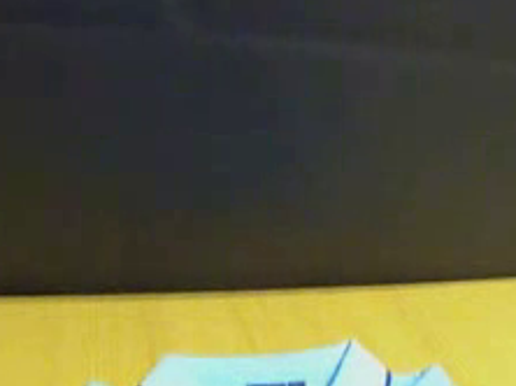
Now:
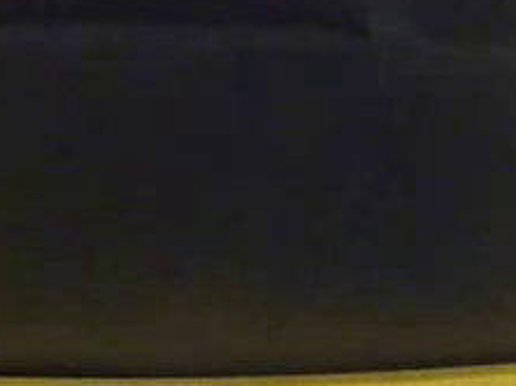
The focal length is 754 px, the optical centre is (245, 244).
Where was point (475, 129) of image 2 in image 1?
[231, 85]
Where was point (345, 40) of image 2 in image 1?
[157, 38]
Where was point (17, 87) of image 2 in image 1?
[0, 62]
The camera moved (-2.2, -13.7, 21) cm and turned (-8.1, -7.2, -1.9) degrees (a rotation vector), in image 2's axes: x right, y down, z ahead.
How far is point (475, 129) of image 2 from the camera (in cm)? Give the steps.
Match in image 1: (231, 85)
Lens distortion: too large to triangulate
Depth ~ 24.1 cm
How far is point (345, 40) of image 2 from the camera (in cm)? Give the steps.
Match in image 1: (157, 38)
Lens distortion: too large to triangulate
Depth ~ 21.0 cm
